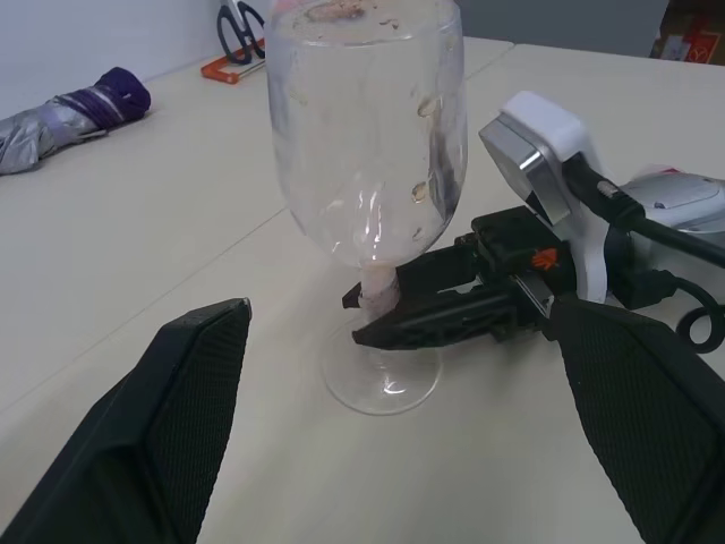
<question>How far back from the lens is the point at x=380, y=275 in inches? Reply in plain English.</question>
<answer>Seen from the camera, the point at x=380, y=275 lies at a depth of 7.6 inches.</answer>
<question>What depth does the camera see the point at x=103, y=406 at in inches? Reply in plain English.</question>
<answer>The scene depth at the point at x=103, y=406 is 2.5 inches.</answer>
<question>Work out whether the point at x=697, y=406 or the point at x=654, y=258 is the more distant one. Reply in plain English.</question>
<answer>Comparing how far the point at x=697, y=406 and the point at x=654, y=258 are from the camera, the farther is the point at x=654, y=258.</answer>
<question>Report the point-to-point distance between the point at x=380, y=275 and the point at x=35, y=346. Use inches. Reply in plain English.</question>
<answer>As the crow flies, the point at x=380, y=275 to the point at x=35, y=346 is 9.0 inches.</answer>
<question>Depth of the point at x=35, y=346 from the viewer in inches? Reply in plain English.</question>
<answer>The camera is separated from the point at x=35, y=346 by 10.7 inches.</answer>
